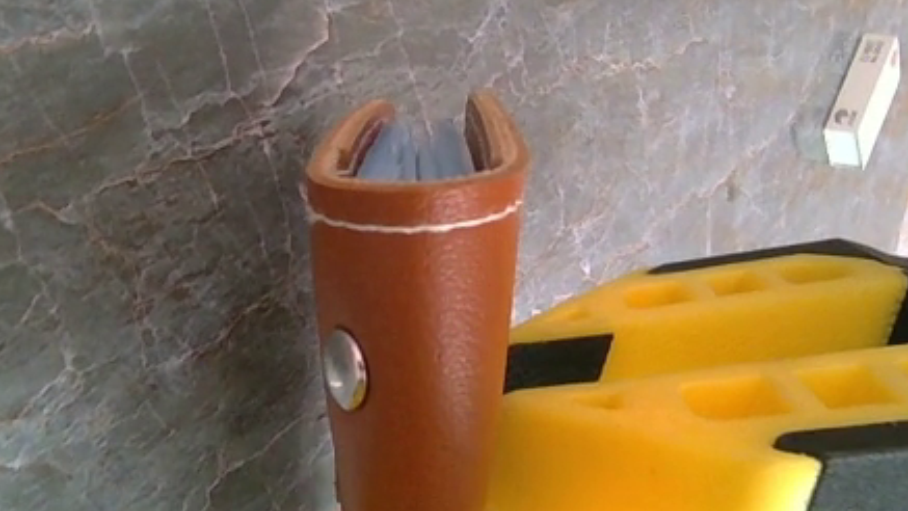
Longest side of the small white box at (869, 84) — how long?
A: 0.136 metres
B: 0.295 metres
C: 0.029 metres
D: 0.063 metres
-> D: 0.063 metres
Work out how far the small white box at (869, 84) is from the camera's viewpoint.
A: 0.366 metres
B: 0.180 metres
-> A: 0.366 metres
